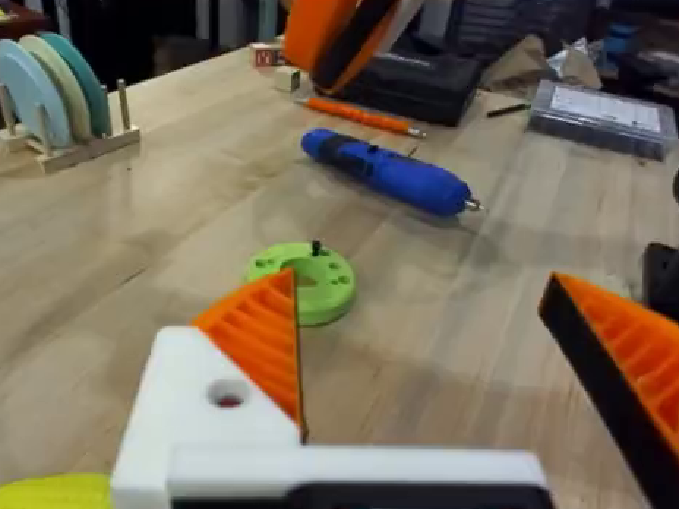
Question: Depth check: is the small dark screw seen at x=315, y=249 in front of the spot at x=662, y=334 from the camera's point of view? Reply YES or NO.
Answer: NO

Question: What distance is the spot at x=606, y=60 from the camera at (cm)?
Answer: 146.2 cm

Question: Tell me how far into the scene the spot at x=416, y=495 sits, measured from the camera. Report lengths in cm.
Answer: 10.4 cm

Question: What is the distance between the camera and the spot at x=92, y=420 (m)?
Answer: 0.315 m

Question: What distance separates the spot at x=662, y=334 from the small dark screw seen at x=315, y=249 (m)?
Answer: 0.311 m

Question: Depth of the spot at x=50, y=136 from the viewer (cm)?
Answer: 54.1 cm

